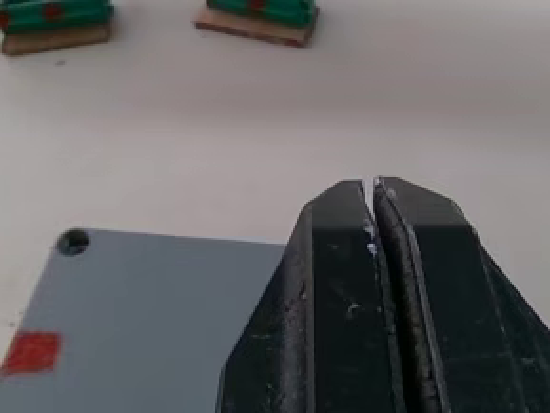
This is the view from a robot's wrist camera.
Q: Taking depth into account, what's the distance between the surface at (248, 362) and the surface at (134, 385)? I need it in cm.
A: Around 8.9 cm, point to point.
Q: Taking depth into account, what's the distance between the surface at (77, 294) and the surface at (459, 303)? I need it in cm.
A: Around 11.4 cm, point to point.
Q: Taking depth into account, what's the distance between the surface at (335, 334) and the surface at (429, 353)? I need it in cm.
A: Around 0.8 cm, point to point.
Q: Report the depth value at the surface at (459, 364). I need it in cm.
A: Approximately 6.3 cm.
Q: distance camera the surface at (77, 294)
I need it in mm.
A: I'd estimate 165 mm.
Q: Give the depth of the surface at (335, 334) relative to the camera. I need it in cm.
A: Somewhere near 6.6 cm.
